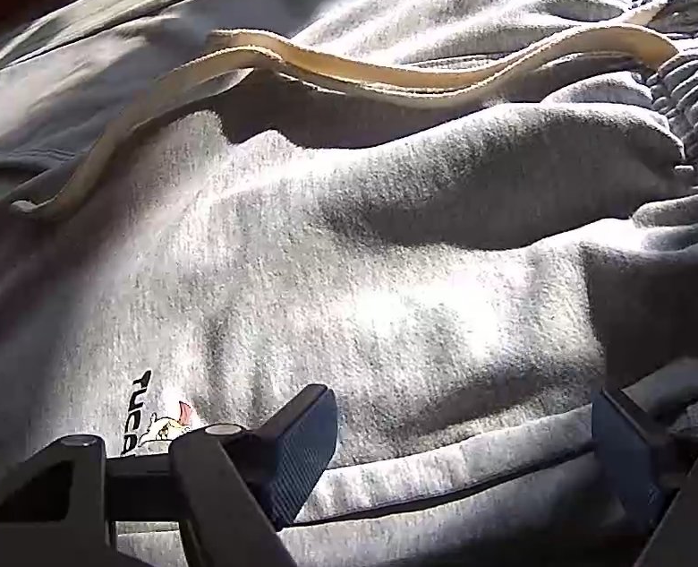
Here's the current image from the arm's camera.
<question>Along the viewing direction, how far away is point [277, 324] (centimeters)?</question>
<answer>22.8</answer>
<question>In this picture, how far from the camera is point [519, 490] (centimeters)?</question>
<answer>16.1</answer>
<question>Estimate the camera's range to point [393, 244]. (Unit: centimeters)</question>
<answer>23.1</answer>
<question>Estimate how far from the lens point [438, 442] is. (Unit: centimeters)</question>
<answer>18.2</answer>
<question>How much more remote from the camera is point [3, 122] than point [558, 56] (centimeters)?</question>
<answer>27.0</answer>
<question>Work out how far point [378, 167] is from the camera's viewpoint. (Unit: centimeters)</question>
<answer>24.6</answer>
